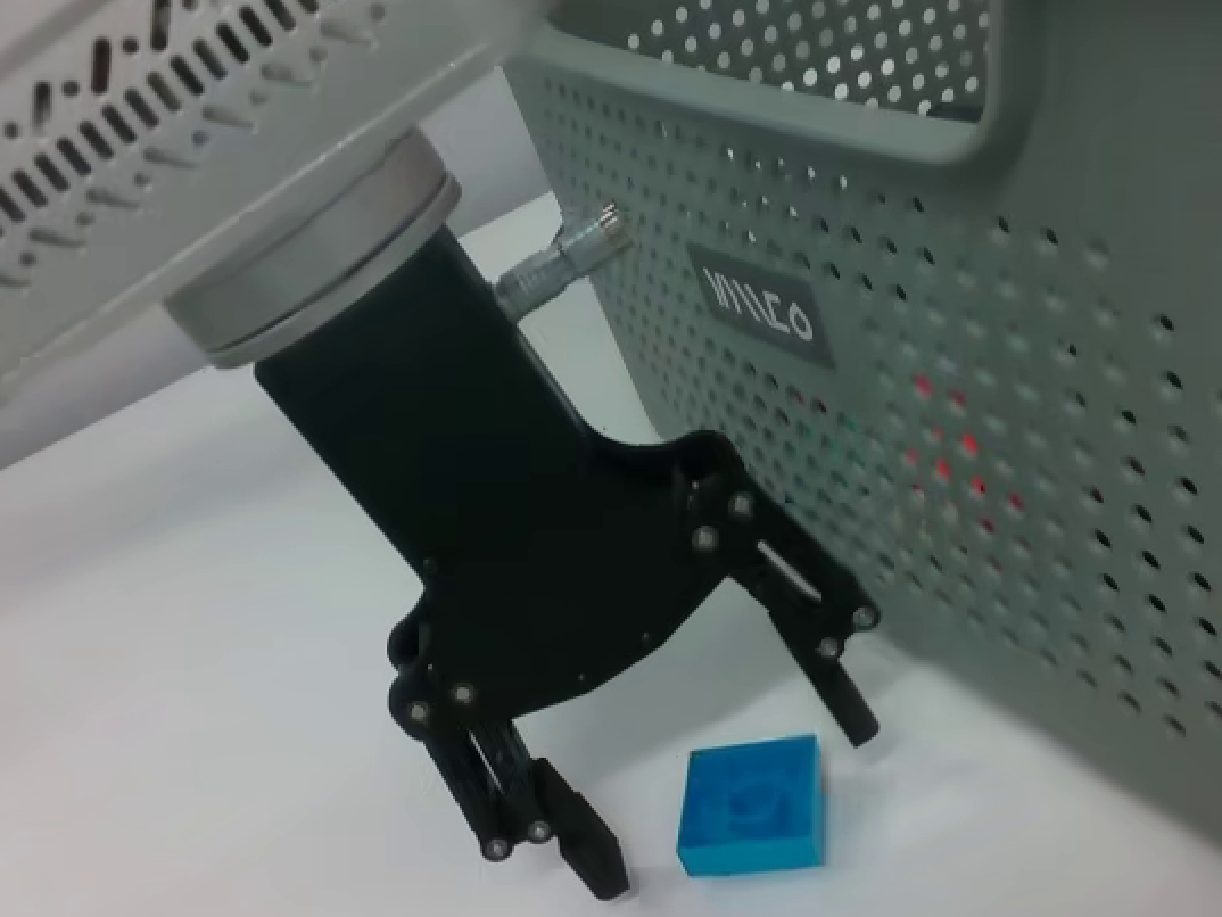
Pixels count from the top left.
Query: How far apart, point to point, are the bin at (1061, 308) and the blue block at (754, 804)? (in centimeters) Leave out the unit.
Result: 14.7
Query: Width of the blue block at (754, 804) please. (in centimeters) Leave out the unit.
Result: 3.3
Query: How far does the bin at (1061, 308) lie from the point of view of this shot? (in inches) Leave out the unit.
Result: 8.6
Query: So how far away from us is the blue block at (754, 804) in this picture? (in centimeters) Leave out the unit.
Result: 31.7
